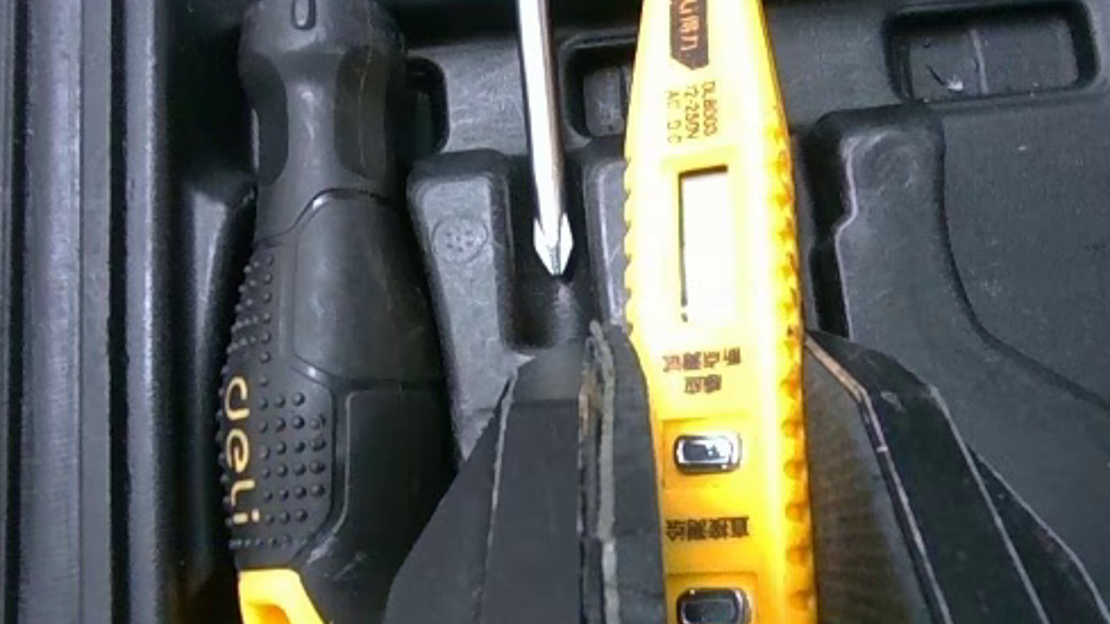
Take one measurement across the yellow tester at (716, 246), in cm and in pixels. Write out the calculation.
True span ~ 1.8 cm
Edges: (629, 252), (795, 242)
Span in pixels = sqrt((795 - 629)**2 + (252 - 242)**2) = 166 px
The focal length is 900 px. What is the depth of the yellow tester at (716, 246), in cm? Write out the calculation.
Distance from the camera = focal length * true span / span in pixels = 900 * 1.8 / 166 = 9.8 cm
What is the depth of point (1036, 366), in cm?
10.8
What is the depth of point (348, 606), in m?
0.093
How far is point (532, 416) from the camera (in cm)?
7.5
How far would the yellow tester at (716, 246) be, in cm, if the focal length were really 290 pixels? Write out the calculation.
Distance from the camera = focal length * true span / span in pixels = 290 * 1.8 / 166 = 3.1 cm
